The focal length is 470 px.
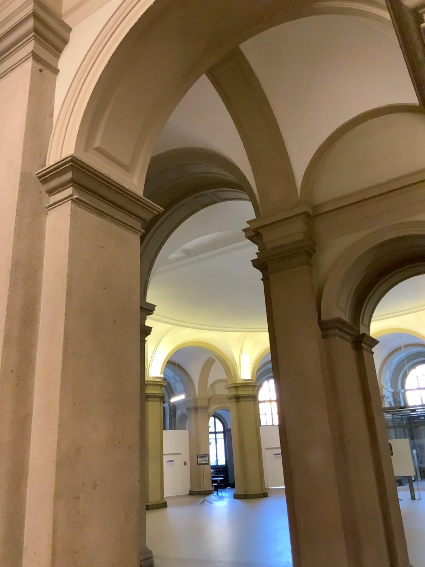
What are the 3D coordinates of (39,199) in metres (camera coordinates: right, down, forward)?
(-0.90, -0.41, 2.47)

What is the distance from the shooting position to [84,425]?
2.19 metres

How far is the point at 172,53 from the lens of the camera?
2787 mm

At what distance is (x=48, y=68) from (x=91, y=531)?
8.12 ft

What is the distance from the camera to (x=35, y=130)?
2.65m

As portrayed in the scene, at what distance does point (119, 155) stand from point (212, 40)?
34.6 inches

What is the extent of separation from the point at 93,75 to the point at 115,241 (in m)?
0.92

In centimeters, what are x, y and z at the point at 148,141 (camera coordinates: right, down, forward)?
(-40, -86, 297)

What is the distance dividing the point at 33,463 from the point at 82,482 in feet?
0.76

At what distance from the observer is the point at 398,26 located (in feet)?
5.73

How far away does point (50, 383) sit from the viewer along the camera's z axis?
2182 millimetres

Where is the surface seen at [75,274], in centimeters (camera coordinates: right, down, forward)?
(-69, -1, 238)

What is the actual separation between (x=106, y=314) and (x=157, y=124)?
4.29 feet

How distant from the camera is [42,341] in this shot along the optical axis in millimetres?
2232

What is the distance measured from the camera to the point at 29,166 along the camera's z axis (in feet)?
8.33

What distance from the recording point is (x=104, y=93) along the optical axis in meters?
2.68

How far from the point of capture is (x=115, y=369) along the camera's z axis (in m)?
2.44
